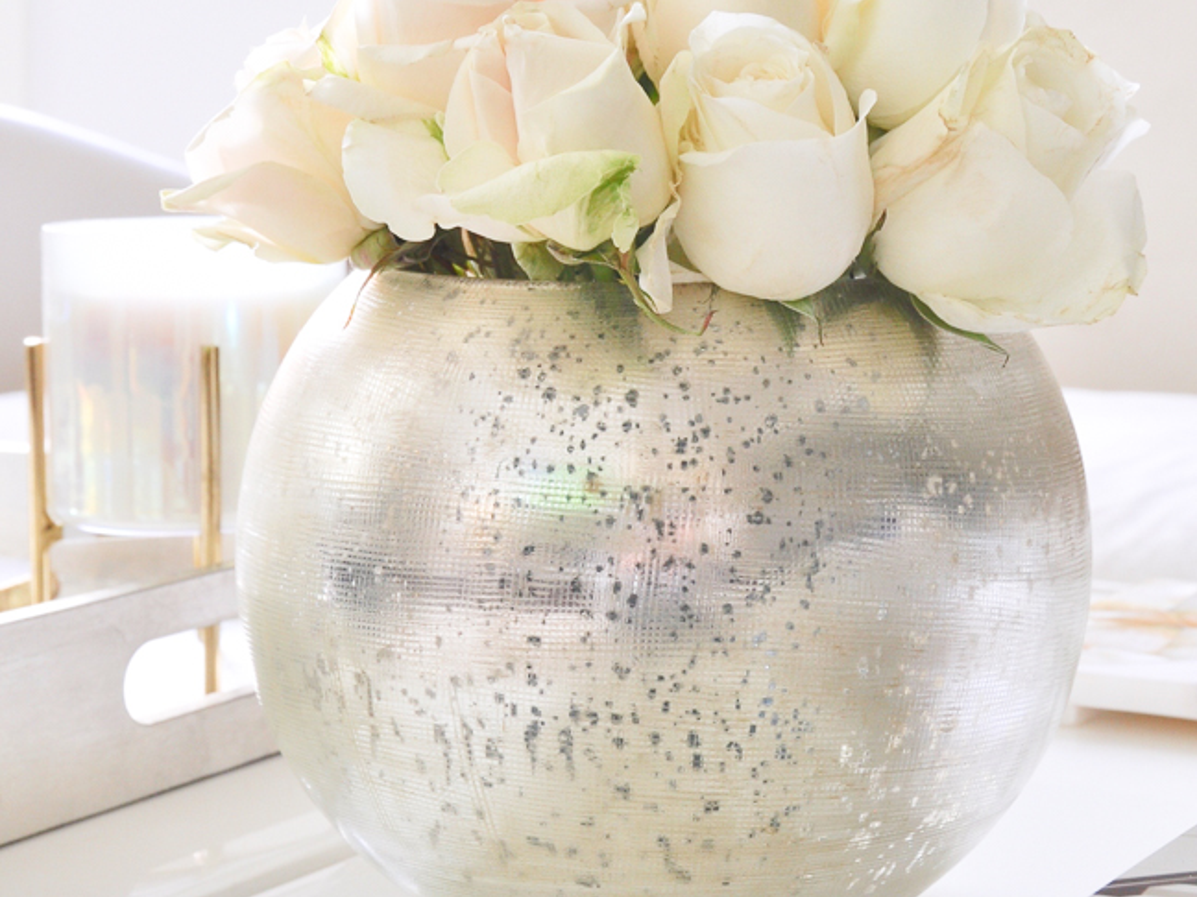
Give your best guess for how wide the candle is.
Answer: Roughly 9.1 centimeters
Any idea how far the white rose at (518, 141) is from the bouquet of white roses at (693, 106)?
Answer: Roughly 3.7 centimeters
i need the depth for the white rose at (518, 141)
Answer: Roughly 67.9 centimeters
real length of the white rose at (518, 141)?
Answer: Roughly 6.5 centimeters
